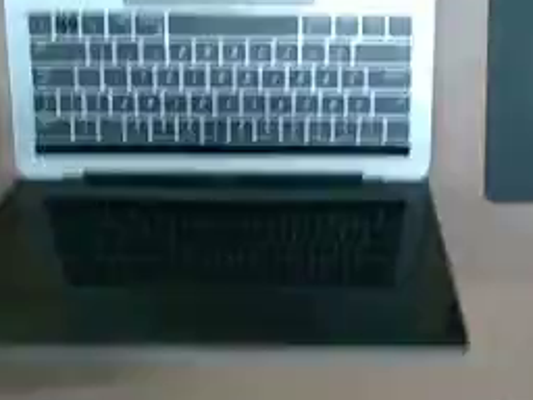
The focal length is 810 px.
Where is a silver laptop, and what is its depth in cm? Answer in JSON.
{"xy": [207, 26], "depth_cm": 57.4}
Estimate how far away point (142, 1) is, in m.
0.570
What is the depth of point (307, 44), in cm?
57.7
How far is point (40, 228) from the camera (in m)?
0.530
